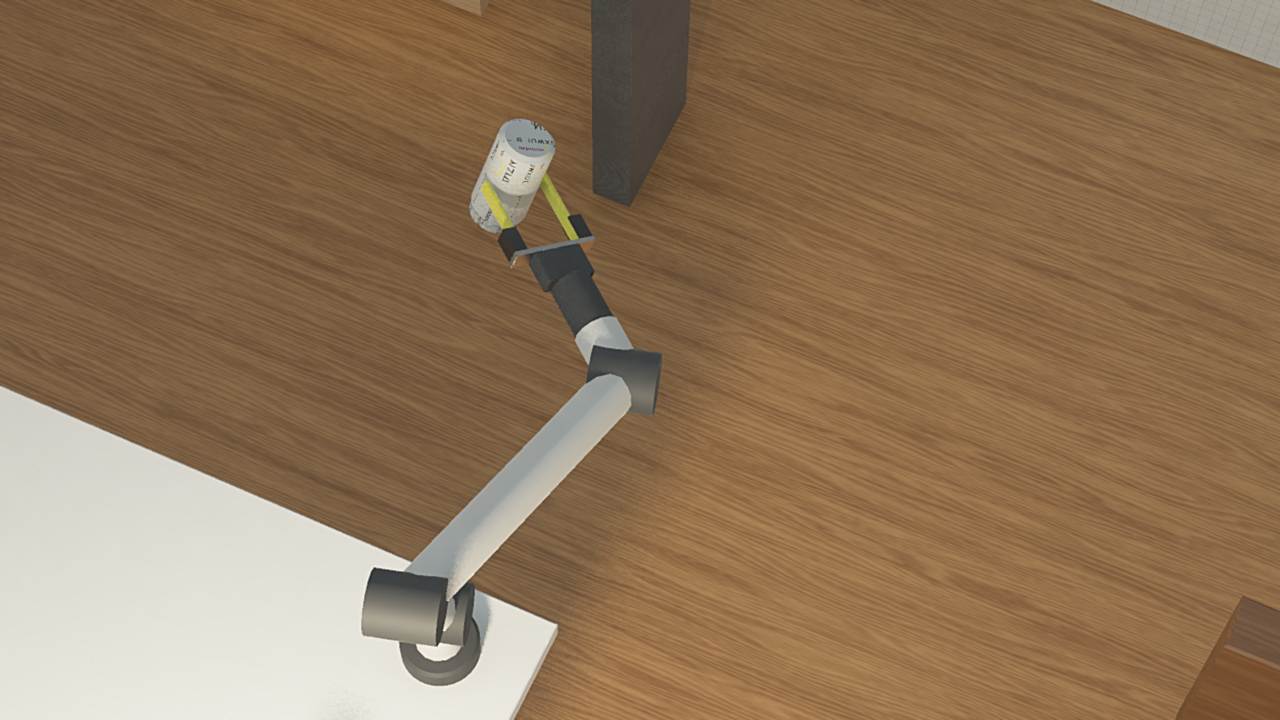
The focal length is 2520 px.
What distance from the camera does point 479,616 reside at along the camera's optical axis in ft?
9.762

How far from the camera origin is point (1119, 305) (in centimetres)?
392.7

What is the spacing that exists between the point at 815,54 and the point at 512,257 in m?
1.352

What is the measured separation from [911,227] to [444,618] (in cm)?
157.1

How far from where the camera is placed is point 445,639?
2.828 m

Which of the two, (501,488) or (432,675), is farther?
(432,675)

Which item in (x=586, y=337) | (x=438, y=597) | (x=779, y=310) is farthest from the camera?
(x=779, y=310)

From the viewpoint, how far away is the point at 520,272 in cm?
394.4

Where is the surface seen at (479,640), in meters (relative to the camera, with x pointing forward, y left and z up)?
(2.927, 0.186, -0.325)

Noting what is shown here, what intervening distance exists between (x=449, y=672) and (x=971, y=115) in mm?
1602

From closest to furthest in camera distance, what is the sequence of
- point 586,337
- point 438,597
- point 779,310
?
point 438,597 < point 586,337 < point 779,310

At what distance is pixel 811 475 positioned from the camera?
378.0 centimetres

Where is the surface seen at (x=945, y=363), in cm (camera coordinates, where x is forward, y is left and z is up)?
(387.4, -46.9, -0.5)

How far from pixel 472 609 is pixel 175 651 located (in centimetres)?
36.5

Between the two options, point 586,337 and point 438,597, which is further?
point 586,337

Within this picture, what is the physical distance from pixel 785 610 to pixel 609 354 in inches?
36.80

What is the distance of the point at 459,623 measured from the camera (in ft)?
9.228

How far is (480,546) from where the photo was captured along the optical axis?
2.662 m

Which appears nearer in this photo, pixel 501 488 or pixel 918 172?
pixel 501 488

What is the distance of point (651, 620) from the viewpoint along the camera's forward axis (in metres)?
3.664

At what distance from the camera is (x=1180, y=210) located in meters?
4.012

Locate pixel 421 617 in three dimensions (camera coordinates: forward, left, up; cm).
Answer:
(258.0, 22.3, -26.3)

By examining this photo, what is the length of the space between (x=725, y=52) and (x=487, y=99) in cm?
40.0
